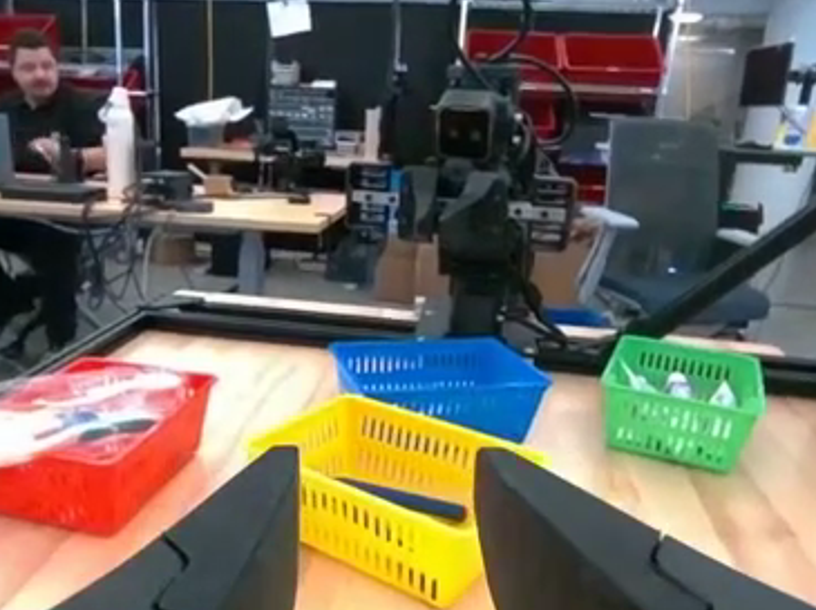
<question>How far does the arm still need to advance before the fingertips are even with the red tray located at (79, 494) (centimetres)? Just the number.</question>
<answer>26.7</answer>
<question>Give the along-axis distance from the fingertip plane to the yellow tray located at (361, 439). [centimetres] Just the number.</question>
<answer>35.5</answer>
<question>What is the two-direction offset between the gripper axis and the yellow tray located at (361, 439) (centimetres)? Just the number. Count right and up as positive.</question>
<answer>(1.3, -16.6)</answer>
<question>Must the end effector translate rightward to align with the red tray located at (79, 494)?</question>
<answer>no</answer>
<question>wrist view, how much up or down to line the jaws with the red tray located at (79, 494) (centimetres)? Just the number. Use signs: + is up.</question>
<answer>-15.9</answer>
